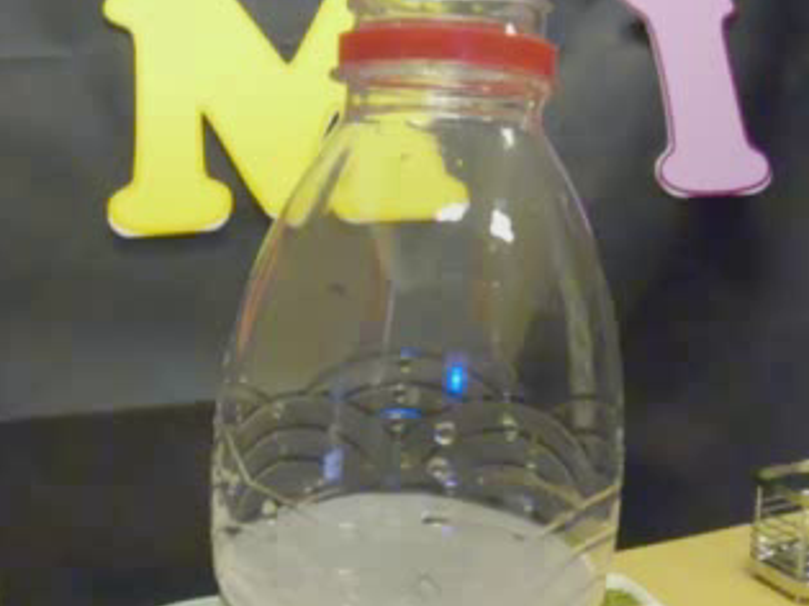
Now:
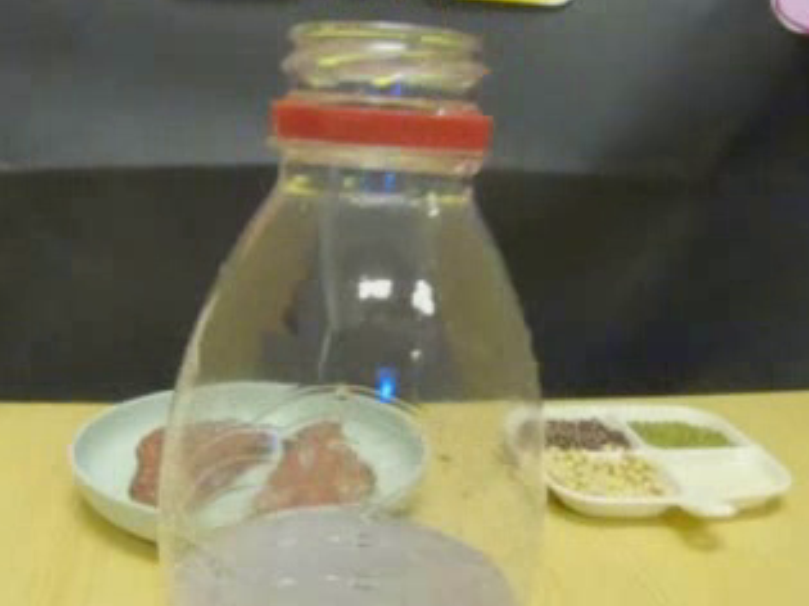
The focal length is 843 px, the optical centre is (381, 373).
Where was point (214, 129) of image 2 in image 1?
[167, 371]
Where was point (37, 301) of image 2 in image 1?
[33, 533]
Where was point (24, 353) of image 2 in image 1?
[28, 576]
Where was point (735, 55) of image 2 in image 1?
[625, 228]
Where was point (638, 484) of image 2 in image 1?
out of view
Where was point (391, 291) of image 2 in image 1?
moved
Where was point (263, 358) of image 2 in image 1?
moved
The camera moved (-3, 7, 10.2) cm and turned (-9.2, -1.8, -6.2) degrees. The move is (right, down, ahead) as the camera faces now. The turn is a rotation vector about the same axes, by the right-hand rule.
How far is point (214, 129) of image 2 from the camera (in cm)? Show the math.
Match in image 1: (167, 371)
Lens distortion: too large to triangulate
Depth by eye ≈ 59.0 cm
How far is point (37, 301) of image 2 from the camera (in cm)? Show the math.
Match in image 1: (33, 533)
Lens distortion: too large to triangulate
Depth by eye ≈ 58.4 cm
